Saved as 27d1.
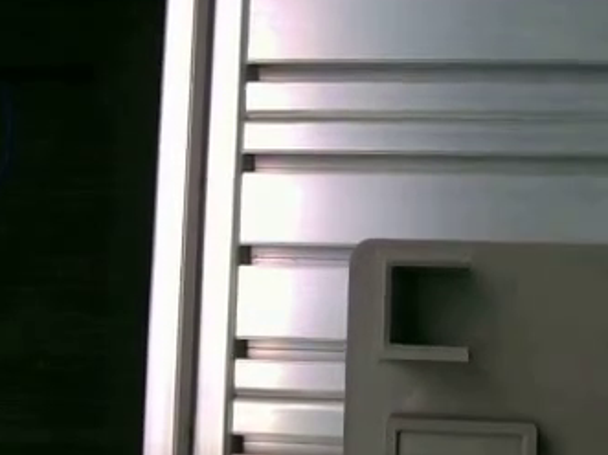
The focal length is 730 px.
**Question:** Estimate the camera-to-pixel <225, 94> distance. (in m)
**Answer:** 0.319

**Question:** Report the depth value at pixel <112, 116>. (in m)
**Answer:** 1.207

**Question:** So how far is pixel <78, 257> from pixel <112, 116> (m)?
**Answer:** 0.232

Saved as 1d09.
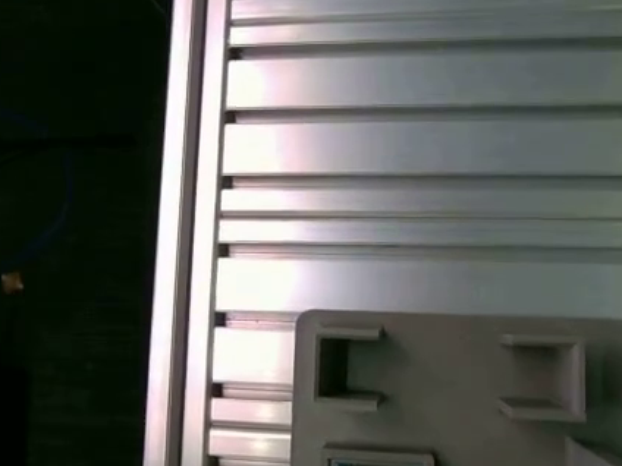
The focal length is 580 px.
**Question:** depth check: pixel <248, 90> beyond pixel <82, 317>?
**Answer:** No

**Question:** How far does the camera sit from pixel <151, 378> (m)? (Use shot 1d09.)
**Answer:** 0.323

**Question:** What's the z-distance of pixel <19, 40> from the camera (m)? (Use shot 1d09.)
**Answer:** 1.267

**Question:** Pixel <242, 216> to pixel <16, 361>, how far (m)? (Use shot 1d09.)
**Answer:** 1.008

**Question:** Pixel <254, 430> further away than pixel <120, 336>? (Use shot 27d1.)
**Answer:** No

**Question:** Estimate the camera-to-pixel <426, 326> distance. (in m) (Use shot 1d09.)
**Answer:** 0.304

